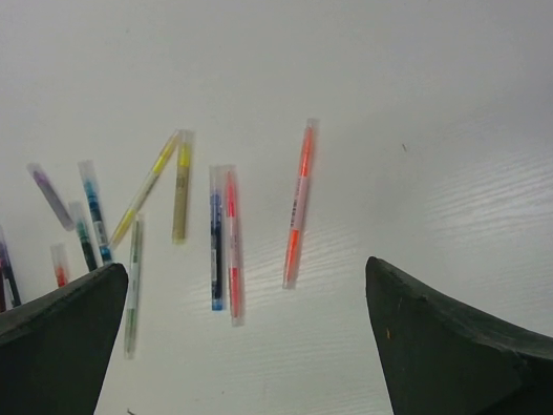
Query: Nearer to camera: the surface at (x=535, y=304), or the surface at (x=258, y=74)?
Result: surface at (x=535, y=304)
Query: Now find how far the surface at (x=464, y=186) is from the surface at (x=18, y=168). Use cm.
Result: 54.2
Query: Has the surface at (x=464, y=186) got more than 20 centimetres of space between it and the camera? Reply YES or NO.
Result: YES
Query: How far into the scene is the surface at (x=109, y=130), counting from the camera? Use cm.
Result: 48.2
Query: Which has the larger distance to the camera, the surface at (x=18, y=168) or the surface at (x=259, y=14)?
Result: surface at (x=18, y=168)
